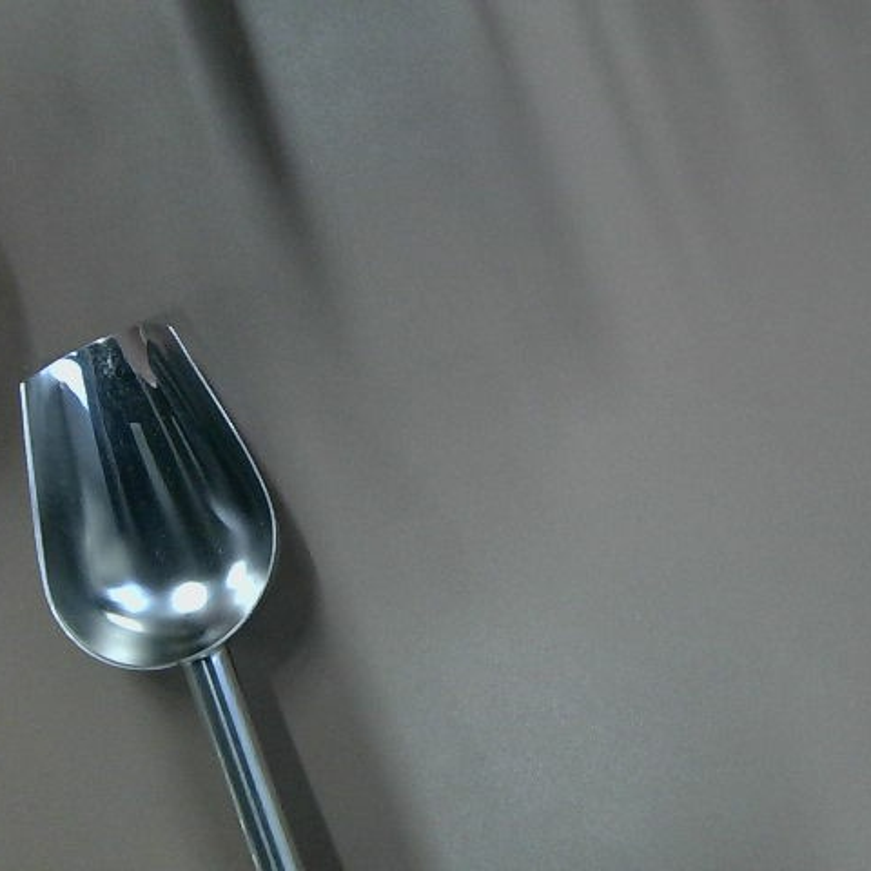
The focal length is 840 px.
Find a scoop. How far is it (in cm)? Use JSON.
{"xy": [156, 536], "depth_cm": 34.6}
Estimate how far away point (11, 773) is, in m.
0.38
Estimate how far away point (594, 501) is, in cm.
37.8
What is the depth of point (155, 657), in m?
0.33
